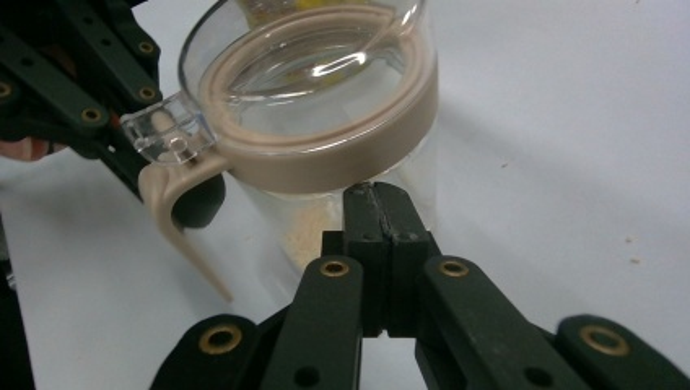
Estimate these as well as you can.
Can you tell me whether the beige latch handle seen at <165, 213> or the point at <664, 163> is closer to the camera?
Answer: beige latch handle seen at <165, 213>
What's the depth of the point at <573, 260> in this frame (m)?
Answer: 0.152
Compute the depth of the point at <303, 189> in camera coordinates. (in m)
Answer: 0.122
camera to the point at <186, 317> distance pls
(in m)
Answer: 0.176
Calculate the distance from the point at <573, 260> to the beige latch handle seen at <165, 213>. (in m)
Answer: 0.164
Could you estimate how far the point at <500, 251> is from the camera (m)?
Answer: 0.162
